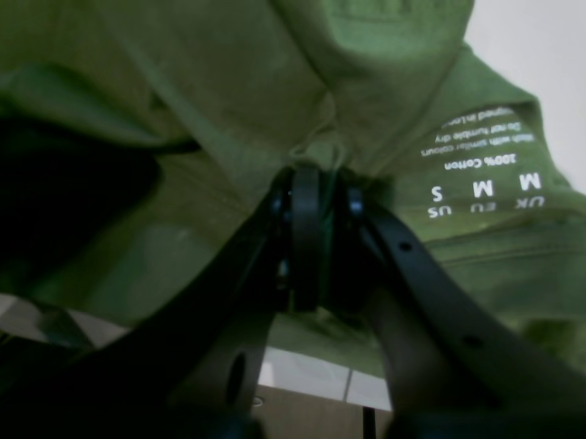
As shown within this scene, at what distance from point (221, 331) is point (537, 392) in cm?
4.9

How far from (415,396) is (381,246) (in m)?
0.033

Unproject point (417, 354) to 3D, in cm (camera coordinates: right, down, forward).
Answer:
(2.4, 2.6, 6.2)

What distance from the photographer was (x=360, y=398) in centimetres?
15.6

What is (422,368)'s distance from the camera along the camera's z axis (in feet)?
0.199

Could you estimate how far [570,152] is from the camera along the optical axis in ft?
0.350

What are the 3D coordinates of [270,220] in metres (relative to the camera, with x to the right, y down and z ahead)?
(-0.006, 0.000, 0.091)

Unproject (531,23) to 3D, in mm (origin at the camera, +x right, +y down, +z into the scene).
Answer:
(75, -62, 98)

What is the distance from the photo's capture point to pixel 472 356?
1.95 inches

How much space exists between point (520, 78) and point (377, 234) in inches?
2.98

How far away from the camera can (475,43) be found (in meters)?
0.102

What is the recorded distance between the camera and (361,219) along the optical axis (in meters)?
0.091

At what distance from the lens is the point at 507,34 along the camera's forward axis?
0.100m

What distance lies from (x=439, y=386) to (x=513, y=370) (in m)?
0.012

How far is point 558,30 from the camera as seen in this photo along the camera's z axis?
0.319 feet

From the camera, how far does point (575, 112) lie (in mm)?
104

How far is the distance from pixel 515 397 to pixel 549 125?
3.98 inches
